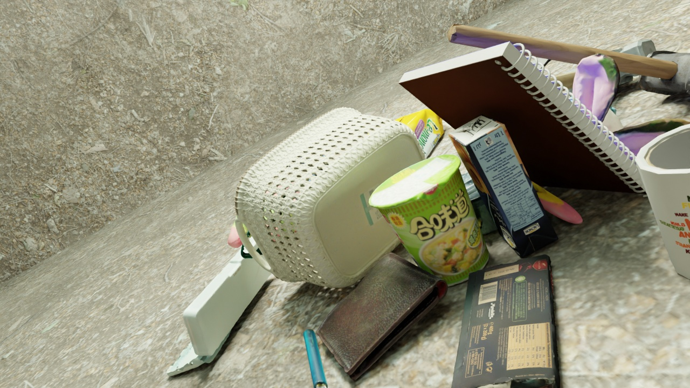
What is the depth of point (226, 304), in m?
0.631
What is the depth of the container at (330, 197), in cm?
63.4
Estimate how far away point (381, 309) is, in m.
0.465
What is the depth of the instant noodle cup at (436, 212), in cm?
50.1
